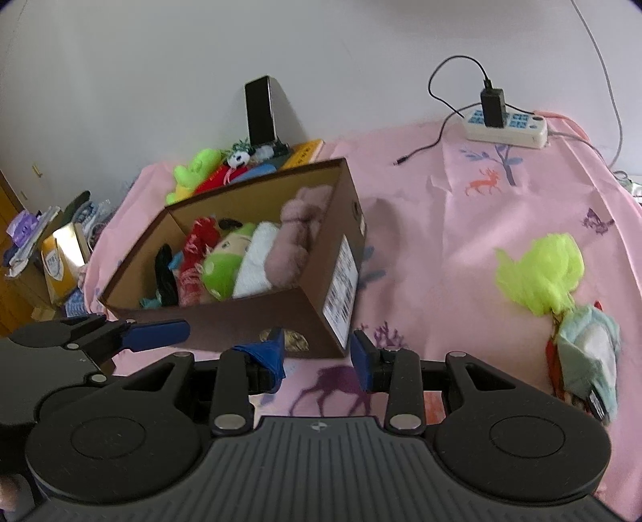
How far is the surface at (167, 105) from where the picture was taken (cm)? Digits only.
68
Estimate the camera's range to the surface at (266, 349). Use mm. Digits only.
106
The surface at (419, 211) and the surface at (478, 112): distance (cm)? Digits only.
31
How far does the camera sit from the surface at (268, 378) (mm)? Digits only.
96
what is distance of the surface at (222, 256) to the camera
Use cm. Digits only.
35
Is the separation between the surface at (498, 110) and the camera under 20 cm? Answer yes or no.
No.
